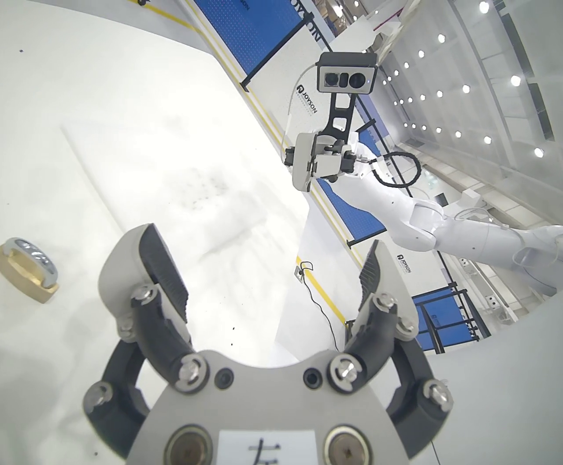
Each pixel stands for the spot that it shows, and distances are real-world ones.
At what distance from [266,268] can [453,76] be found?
6904 millimetres

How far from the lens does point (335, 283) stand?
273.0 cm

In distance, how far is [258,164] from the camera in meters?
0.566

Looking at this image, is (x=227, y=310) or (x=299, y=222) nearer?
(x=227, y=310)

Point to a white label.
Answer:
(265, 450)

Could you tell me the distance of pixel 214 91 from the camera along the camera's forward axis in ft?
1.702

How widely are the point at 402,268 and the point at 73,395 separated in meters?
3.983

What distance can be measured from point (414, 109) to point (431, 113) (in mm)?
483

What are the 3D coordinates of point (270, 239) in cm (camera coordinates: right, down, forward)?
(-2.4, 1.6, 46.4)

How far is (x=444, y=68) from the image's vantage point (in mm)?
4721

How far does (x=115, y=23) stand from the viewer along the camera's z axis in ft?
1.041

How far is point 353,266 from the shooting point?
363.9cm

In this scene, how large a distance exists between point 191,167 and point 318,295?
2137 mm

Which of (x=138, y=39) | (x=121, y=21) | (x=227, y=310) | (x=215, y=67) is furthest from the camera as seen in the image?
(x=121, y=21)

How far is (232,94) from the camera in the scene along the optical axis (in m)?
0.612

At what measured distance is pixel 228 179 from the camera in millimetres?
414

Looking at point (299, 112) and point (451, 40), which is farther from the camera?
point (451, 40)

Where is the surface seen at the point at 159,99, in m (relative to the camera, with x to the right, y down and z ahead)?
(-0.206, -0.225, 0.337)
